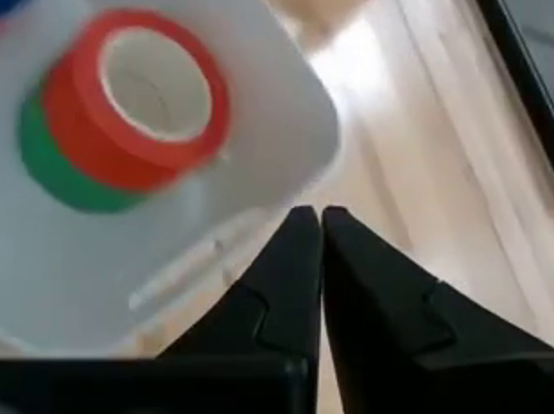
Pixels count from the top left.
What's the depth to the red roll located at (138, 110)? [inches]
=> Roughly 7.9 in.
how wide would u say the red roll located at (138, 110) is
[inches]
=> My estimate is 2.2 in.
